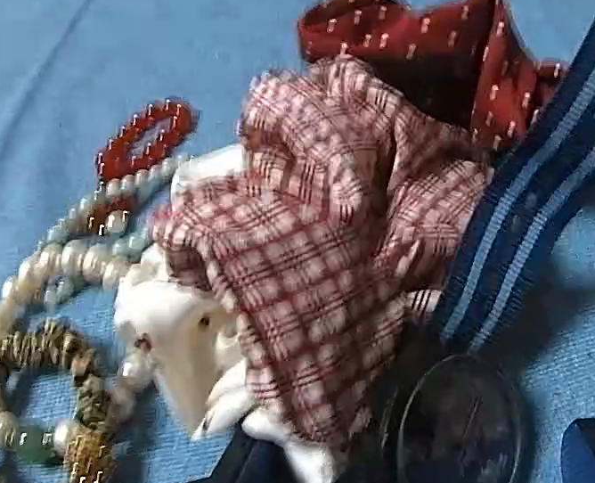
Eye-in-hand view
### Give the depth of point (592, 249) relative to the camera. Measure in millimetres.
143 millimetres

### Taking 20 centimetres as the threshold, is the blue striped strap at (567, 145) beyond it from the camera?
No

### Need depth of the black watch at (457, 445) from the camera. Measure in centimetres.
10.5 centimetres

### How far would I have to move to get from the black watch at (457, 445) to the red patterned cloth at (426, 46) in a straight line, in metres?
0.095 metres

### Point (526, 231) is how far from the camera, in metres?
0.095 metres

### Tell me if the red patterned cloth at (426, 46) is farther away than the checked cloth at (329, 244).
Yes

